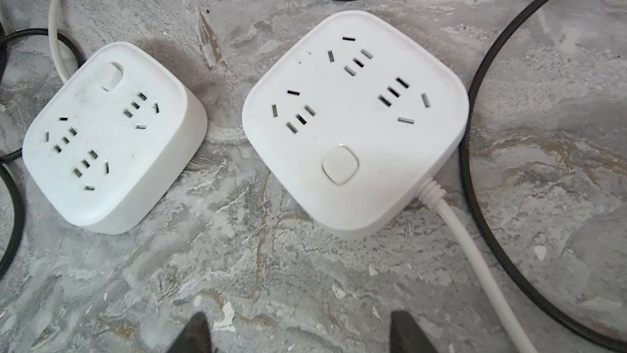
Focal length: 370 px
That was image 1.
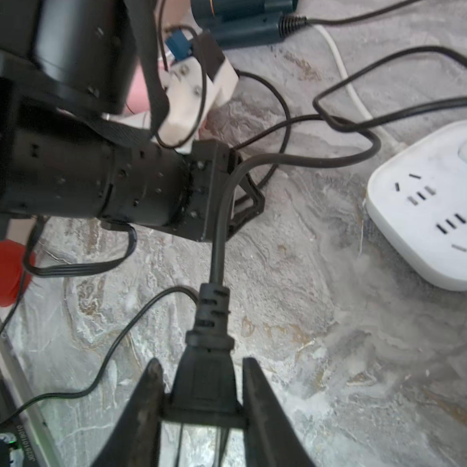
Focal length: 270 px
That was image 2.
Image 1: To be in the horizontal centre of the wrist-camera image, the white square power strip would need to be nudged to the right.
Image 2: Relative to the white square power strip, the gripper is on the left.
